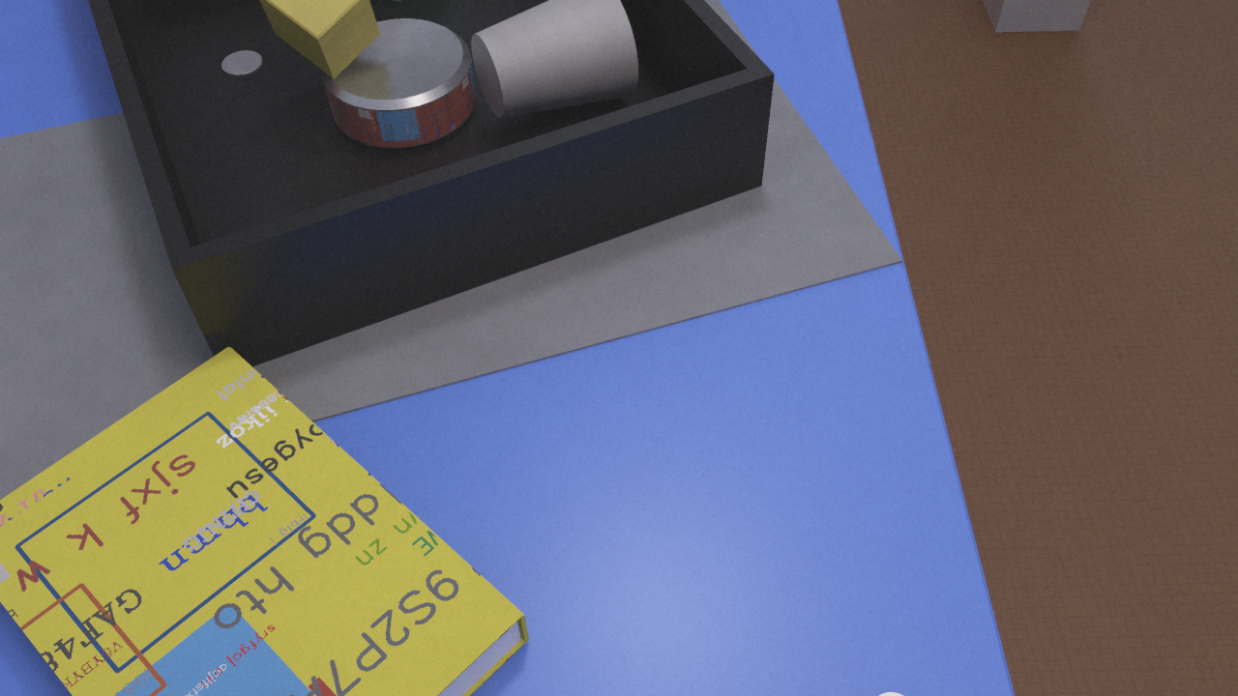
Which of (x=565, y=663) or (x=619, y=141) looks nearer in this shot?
(x=565, y=663)

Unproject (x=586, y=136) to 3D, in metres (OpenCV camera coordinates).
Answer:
(-0.015, -0.101, 0.523)

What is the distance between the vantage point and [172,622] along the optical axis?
0.42 m

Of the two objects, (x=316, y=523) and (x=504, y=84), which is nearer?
(x=316, y=523)

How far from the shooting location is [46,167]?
627 mm

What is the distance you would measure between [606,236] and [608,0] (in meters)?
0.14

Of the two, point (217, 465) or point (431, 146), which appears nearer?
point (217, 465)

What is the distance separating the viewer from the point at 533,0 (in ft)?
2.37

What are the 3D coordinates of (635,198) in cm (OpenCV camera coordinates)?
(0.9, -7.8, 56.9)

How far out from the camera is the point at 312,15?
58.1cm

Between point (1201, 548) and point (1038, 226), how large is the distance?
534 mm

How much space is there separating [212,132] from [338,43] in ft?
0.34

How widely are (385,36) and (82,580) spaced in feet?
1.15

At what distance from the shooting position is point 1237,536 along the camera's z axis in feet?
4.18

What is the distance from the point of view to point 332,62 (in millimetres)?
601

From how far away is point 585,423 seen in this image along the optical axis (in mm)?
509

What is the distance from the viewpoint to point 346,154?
2.054 feet
